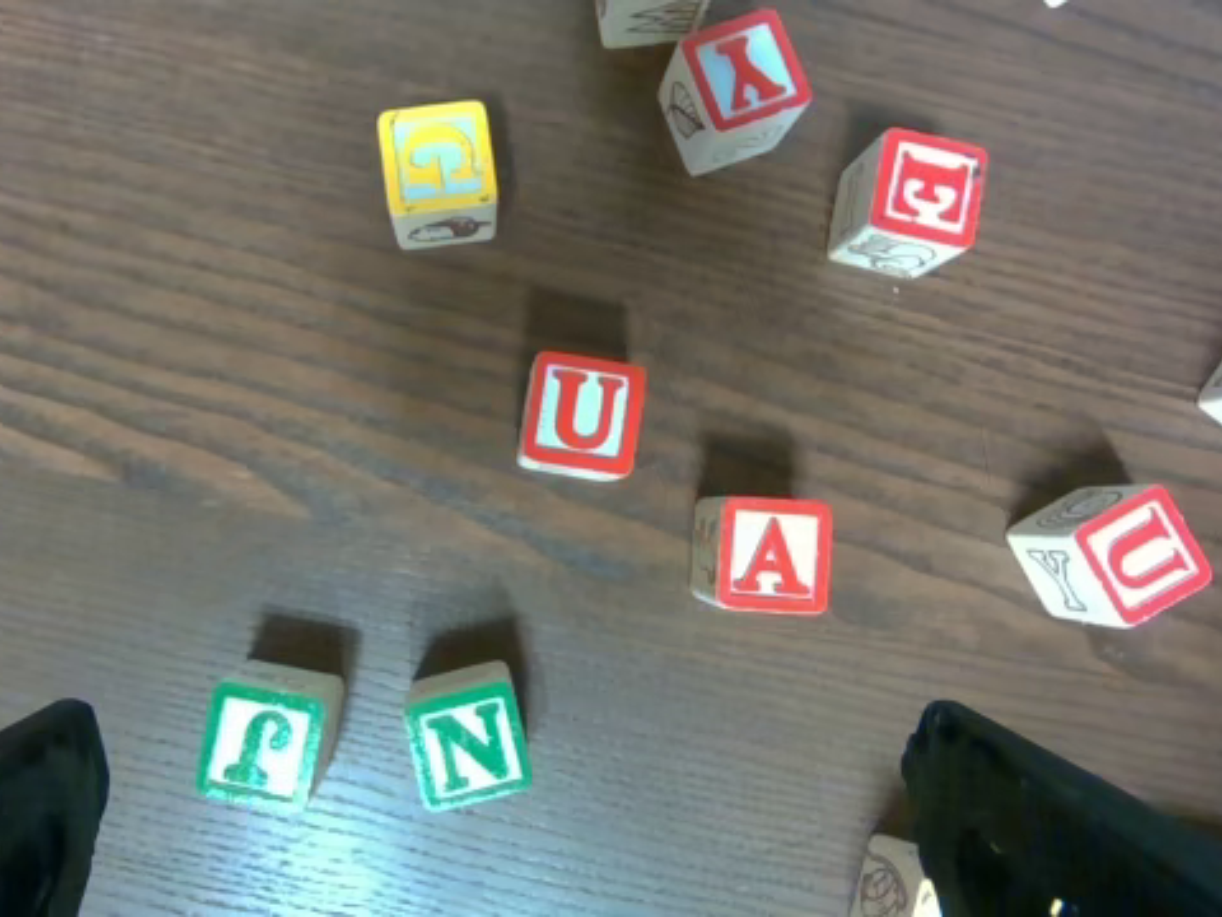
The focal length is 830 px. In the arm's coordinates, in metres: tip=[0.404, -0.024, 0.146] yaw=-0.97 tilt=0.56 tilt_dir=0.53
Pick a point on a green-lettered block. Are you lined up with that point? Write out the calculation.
Green-lettered block: at (467, 729)
Where the gripper would land: (470, 625)
Error right in the image ≈ -0.002 m
Error up in the image ≈ -0.024 m
Image right, in the arm's axes = (cos(yaw), sin(yaw)) = (cos(-0.97), sin(-0.97)) = (0.565, -0.825)
Image up, in the arm's axes = (-sin(yaw), cos(yaw)) = (0.825, 0.565)
Move = error right × image right + error up × image up = -0.002 × (0.565, -0.825) + (-0.024) × (0.825, 0.565) = (-0.021, -0.012) m
Goal = tip + move = (0.404, -0.024) + (-0.021, -0.012) = (0.383, -0.036) m
Distance to move = √((-0.021)² + (-0.012)²) = 0.024 m
Lined up (within 0.02 m)? 0.024 ≥ 0.02, so no
